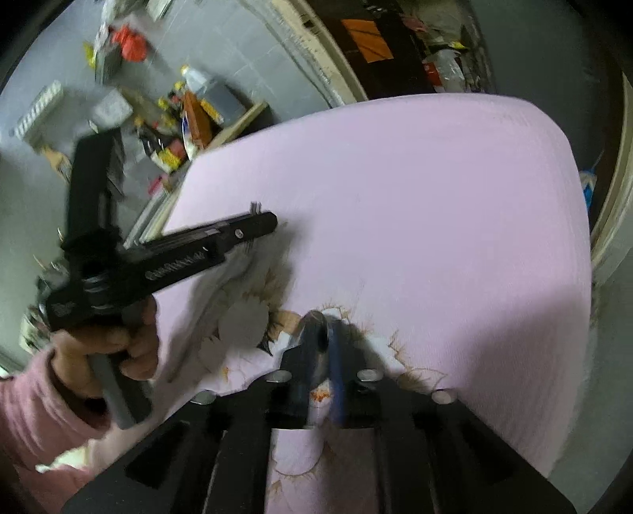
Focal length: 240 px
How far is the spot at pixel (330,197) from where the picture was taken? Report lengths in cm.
About 16.6 cm.
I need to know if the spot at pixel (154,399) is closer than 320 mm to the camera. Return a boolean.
true
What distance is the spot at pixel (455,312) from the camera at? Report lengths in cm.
Roughly 8.8 cm.
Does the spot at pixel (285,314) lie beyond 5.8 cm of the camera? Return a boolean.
true
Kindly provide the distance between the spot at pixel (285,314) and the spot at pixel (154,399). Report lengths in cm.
About 17.2 cm.
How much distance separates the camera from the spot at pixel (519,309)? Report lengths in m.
The spot at pixel (519,309) sits about 0.070 m away.
